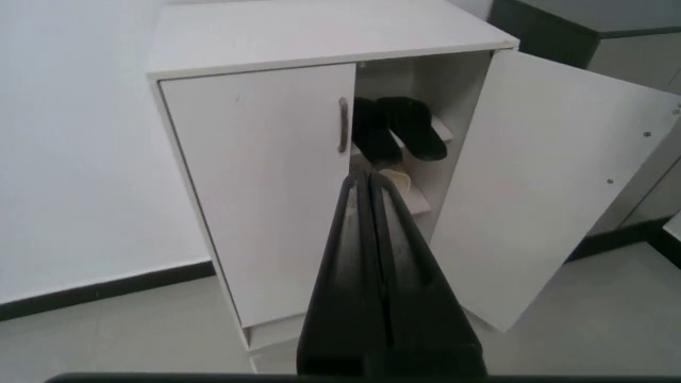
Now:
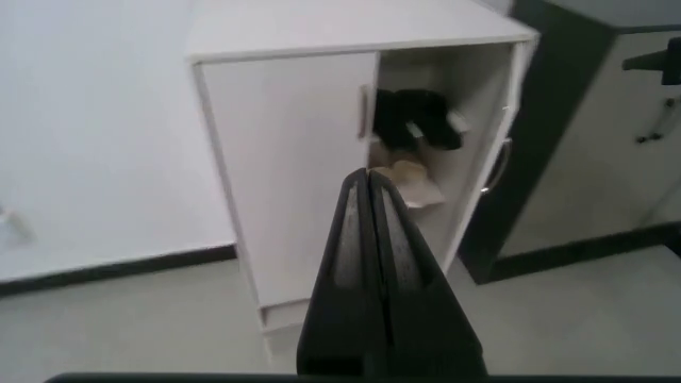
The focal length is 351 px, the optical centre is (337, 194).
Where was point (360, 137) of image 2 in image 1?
[340, 151]
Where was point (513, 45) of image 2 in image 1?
[493, 52]
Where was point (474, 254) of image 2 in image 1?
hidden
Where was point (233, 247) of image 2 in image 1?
[210, 264]
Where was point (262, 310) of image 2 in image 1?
[245, 329]
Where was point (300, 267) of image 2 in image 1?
[283, 286]
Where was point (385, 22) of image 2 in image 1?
[362, 31]
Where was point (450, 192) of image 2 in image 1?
[436, 200]
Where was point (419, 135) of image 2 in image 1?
[402, 145]
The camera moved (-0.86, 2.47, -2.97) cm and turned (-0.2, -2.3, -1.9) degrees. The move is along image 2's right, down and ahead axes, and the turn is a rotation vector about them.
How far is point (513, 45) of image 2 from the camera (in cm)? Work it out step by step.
Same point in image 1: (493, 52)
Lens distortion: small
With the camera's turn undone = (493, 52) rotated by (0.2, 2.3, 1.9) degrees = (515, 53)
Parallax in y = 53 - 45 = 8 px, too small to triangulate
Depth ≈ 52.3 cm
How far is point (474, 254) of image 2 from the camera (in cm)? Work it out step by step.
Same point in image 1: hidden, so can't triangulate
Depth ≈ 102.2 cm
